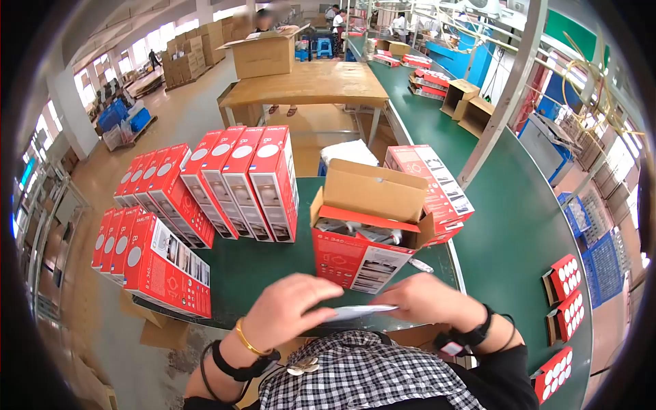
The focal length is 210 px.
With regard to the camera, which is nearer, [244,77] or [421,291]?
[421,291]

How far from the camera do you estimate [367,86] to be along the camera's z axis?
1424 millimetres

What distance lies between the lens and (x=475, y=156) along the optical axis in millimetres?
526

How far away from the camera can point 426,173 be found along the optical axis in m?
0.63

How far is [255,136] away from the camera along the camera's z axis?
0.49 metres

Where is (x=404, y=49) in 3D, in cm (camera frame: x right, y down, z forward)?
(93.2, -210.1, 212.8)

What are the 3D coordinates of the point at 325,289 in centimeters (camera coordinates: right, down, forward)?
(-1.3, 10.7, 25.2)

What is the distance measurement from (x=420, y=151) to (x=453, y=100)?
3.121ft

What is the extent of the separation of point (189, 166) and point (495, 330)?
2.326 ft

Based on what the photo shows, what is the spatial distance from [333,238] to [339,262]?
0.10 metres

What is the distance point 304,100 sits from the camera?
1.34m

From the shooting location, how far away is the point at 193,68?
11.540ft

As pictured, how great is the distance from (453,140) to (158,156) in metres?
1.68

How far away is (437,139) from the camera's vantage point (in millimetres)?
1382

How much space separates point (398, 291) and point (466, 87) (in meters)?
1.65

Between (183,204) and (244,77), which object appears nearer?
(183,204)

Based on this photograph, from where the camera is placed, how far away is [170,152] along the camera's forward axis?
0.45m

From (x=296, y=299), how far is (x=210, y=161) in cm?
38.8

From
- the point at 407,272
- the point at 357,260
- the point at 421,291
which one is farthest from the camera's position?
the point at 407,272

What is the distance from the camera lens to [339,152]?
4.073 feet

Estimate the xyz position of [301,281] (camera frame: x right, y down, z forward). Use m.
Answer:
(-0.044, 0.099, 0.260)

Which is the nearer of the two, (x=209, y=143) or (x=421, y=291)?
(x=421, y=291)

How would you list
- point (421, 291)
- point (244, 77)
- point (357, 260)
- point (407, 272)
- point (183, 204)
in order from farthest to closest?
point (244, 77) → point (407, 272) → point (183, 204) → point (357, 260) → point (421, 291)
